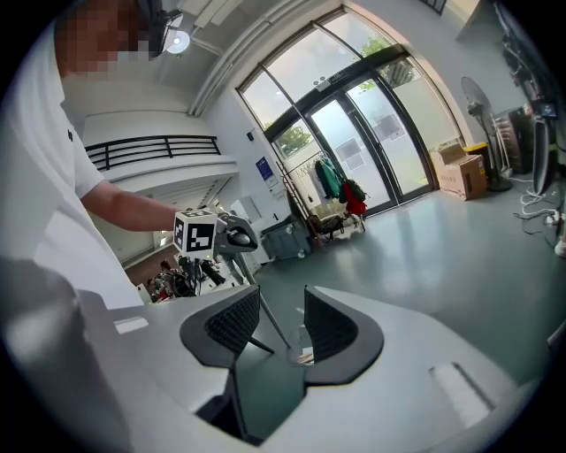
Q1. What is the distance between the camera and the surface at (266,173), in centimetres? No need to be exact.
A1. approx. 269 cm

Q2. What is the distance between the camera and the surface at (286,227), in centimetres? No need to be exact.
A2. approx. 236 cm

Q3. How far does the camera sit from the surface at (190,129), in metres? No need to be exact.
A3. approx. 2.47 m

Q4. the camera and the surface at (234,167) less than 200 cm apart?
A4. nope

